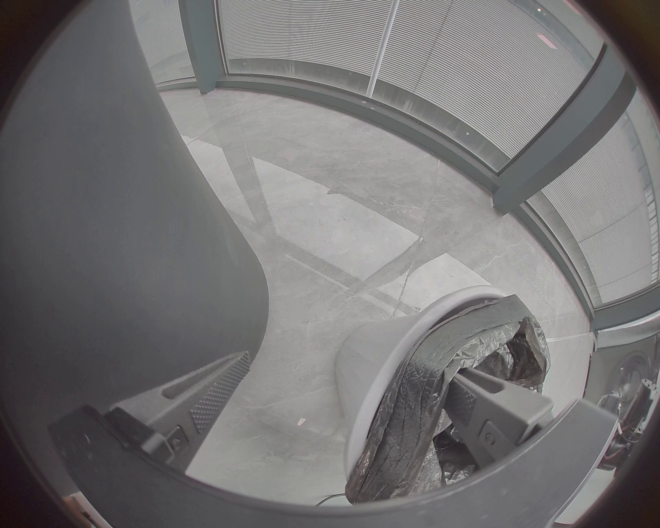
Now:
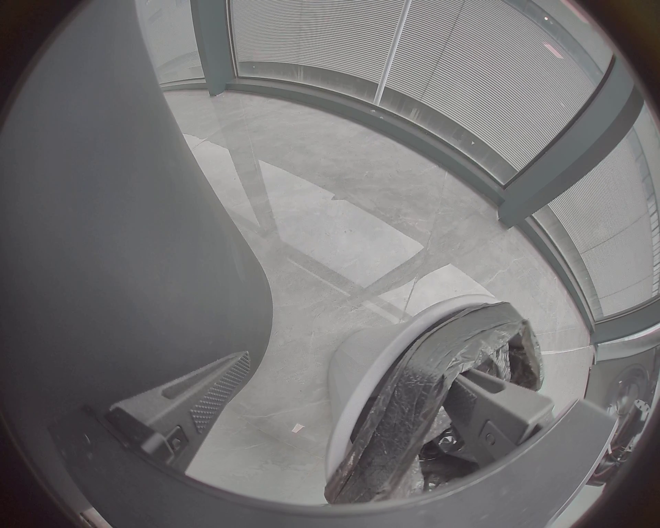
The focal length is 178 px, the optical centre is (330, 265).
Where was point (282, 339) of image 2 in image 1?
[279, 328]
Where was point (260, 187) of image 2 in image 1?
[253, 181]
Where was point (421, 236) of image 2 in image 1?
[415, 223]
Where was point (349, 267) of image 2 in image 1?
[343, 255]
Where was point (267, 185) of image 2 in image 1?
[260, 178]
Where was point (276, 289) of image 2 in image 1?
[271, 279]
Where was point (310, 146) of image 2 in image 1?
[301, 139]
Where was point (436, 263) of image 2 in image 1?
[431, 249]
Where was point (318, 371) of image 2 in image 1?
[316, 359]
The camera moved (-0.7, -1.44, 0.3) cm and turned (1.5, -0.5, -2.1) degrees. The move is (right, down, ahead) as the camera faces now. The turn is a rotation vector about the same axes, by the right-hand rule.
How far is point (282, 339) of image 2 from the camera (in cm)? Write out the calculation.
In image 1: (279, 328)
Lens distortion: small
Without the rotation = (279, 328) rotated by (-1.5, 0.5, 2.1) degrees = (278, 331)
Shift in y = 331 - 339 = -8 px, too small to triangulate
Depth by eye: about 30.9 cm
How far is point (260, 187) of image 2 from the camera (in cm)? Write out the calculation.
In image 1: (253, 181)
Lens distortion: too large to triangulate
Depth by eye: about 40.7 cm
